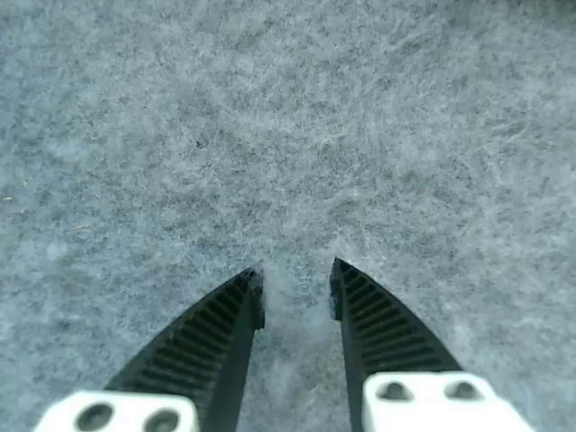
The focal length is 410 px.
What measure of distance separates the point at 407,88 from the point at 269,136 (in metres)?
0.047

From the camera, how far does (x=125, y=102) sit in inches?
5.42

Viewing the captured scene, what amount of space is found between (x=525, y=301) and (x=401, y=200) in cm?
4.8

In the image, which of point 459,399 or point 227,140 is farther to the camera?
point 227,140

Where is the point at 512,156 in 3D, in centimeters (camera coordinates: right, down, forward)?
(7.1, -1.8, 12.9)

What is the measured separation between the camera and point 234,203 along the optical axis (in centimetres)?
13.2

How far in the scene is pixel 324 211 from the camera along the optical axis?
130 millimetres

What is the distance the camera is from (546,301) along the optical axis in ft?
0.405

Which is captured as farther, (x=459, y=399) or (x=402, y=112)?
(x=402, y=112)

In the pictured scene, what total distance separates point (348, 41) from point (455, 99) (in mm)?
40

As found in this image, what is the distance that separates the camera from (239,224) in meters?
0.131

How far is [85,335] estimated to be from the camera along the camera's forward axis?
5.14 inches

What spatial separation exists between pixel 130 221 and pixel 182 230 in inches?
0.69

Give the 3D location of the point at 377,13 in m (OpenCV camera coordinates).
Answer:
(0.030, -0.067, 0.136)

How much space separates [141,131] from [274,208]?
0.169 feet

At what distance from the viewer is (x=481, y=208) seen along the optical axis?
127 mm

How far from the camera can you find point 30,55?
14.2 cm

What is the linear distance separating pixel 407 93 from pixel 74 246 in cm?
12.0

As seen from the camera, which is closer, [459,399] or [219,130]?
[459,399]

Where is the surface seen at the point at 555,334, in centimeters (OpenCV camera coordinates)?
(8.1, 3.6, 12.2)

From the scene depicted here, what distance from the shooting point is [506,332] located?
0.123m
